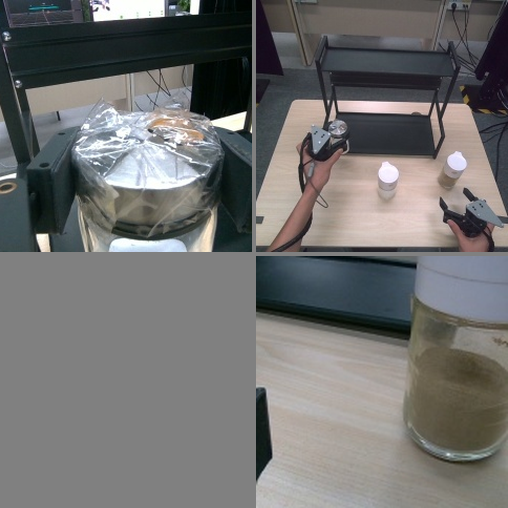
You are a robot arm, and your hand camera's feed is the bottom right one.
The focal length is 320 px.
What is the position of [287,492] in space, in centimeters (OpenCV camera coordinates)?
(-4.5, 5.3, 15.1)

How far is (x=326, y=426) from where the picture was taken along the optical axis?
0.190 metres

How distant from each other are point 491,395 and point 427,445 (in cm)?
4.6

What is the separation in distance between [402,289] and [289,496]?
28.2 centimetres

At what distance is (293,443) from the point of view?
0.177 metres

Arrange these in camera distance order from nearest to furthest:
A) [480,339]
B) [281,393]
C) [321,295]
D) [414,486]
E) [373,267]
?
[480,339] → [414,486] → [281,393] → [321,295] → [373,267]

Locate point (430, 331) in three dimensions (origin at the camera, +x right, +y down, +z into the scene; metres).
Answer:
(0.020, -0.021, 0.135)

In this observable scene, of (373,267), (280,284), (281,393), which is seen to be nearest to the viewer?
(281,393)

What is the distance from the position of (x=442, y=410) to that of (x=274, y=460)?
3.58 inches

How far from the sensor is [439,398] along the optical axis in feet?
0.486

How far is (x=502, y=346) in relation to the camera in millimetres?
127

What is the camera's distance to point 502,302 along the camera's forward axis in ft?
0.380

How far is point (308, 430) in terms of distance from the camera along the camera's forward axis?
0.610ft

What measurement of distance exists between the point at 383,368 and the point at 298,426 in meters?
0.085

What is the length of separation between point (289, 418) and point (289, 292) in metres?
0.205

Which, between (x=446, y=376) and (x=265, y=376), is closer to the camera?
(x=446, y=376)

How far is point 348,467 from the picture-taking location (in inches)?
6.52

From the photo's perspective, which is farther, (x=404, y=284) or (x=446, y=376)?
(x=404, y=284)

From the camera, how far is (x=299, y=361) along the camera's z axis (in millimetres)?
250

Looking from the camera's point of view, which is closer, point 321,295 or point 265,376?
point 265,376

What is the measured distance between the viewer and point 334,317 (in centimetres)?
29.3

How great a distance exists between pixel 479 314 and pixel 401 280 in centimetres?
29.5

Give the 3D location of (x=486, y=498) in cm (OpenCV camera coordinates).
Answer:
(5.0, 5.6, 15.4)
